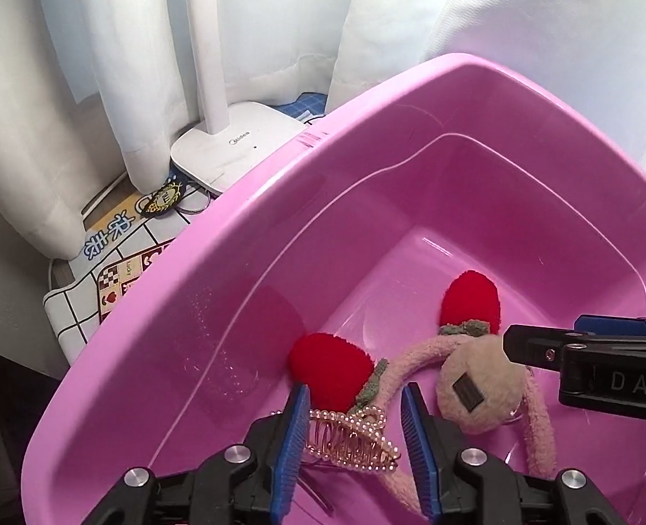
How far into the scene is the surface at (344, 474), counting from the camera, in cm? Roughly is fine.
Estimated at 22 cm.

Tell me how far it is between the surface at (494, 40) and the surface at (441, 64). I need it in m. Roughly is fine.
Approximately 0.05 m.

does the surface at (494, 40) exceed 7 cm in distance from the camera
yep

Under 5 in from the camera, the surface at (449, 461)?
yep

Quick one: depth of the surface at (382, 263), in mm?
Around 304 mm.

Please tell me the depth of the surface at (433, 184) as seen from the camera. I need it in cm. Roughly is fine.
Somewhere near 27 cm.

